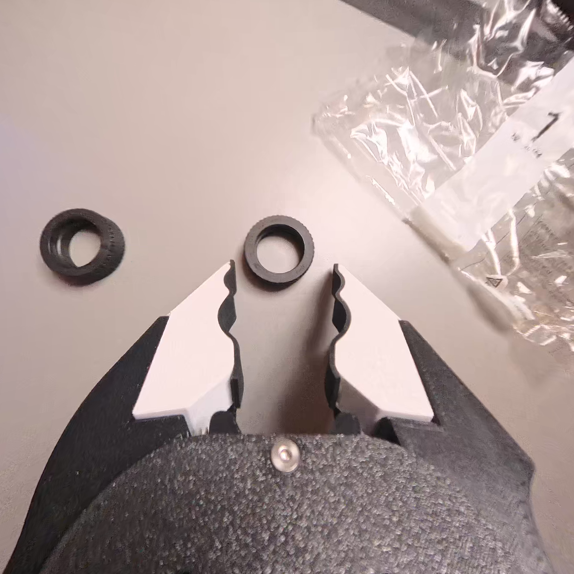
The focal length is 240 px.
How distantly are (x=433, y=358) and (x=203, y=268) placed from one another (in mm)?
134

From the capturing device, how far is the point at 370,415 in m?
0.065

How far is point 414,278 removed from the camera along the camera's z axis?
0.520ft

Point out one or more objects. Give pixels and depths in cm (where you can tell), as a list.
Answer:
- crumpled clear plastic bag (450,149)
- black rubber tyre (279,248): 15.9 cm

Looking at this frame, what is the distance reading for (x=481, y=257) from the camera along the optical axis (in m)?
0.150

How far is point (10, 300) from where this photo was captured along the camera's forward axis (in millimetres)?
154

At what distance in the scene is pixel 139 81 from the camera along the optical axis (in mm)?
168

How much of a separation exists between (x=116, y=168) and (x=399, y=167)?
0.621ft

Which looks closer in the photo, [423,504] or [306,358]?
[423,504]

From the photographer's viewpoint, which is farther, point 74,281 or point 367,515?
point 74,281

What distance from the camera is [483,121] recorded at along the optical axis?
158 millimetres

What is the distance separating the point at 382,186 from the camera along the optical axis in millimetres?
162

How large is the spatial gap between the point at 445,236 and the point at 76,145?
252 millimetres

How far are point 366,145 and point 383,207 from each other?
4.4cm

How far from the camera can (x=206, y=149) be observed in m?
0.164

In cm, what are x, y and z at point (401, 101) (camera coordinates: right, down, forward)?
(7.9, -12.7, 16.4)

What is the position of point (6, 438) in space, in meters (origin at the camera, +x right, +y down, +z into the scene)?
(-0.171, 0.092, 0.147)
